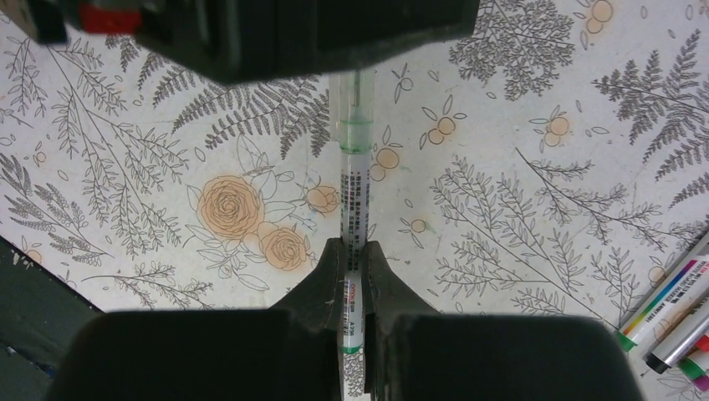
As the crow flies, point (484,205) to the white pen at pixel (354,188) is 10.6 centimetres.
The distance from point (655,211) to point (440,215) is 12.0 centimetres.
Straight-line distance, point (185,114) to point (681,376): 33.7 centimetres.
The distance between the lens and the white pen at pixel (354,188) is 13.1 centimetres.
